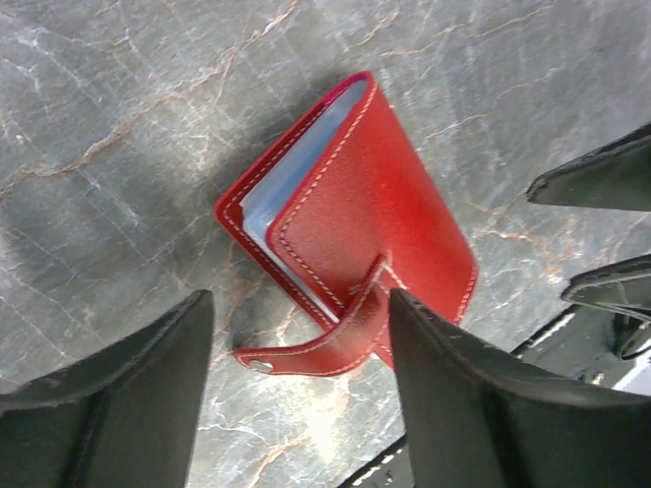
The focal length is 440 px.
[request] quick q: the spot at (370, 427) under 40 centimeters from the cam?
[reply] Yes
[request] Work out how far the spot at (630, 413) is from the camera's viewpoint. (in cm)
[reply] 4.3 centimeters
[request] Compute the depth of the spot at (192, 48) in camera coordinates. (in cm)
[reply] 13.4 centimeters
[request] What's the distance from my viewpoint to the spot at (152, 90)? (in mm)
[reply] 131 millimeters
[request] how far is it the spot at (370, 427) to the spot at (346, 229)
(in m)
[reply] 0.138 meters
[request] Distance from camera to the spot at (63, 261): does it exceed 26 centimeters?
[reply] No
